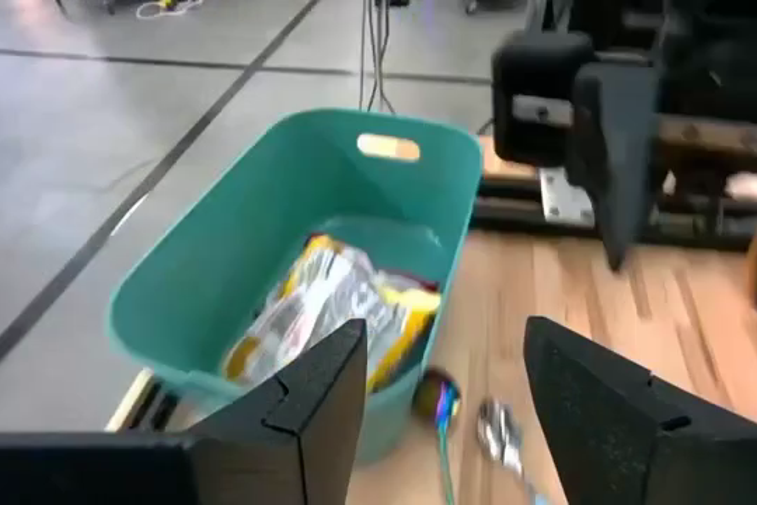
How much farther forward along the gripper's axis is the green bin located at <219, 253> than the fingertips?
22.4 cm

Does the green bin located at <219, 253> appear on the right-hand side relative to the gripper?
no

